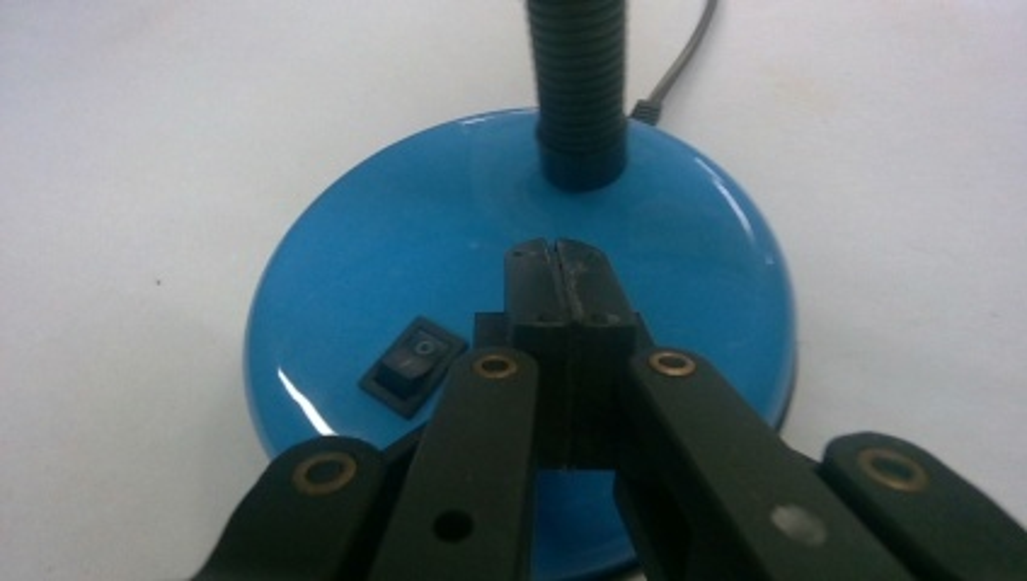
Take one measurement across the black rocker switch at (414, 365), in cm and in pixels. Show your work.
Real span ≈ 2.0 cm
Opposite edges: (383, 403), (444, 331)
Span in pixels = √((444 − 383)² + (403 − 331)²) = 94 px
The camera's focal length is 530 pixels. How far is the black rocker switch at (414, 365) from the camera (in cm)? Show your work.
Distance from the camera = focal length × real span ÷ span in pixels = 530 × 2.0 ÷ 94 = 11.3 cm
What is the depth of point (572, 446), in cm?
7.9
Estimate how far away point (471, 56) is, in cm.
23.3
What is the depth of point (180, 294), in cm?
16.7
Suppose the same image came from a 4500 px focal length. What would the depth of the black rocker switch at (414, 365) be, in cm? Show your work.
Distance from the camera = focal length × real span ÷ span in pixels = 4500 × 2.0 ÷ 94 = 95.7 cm
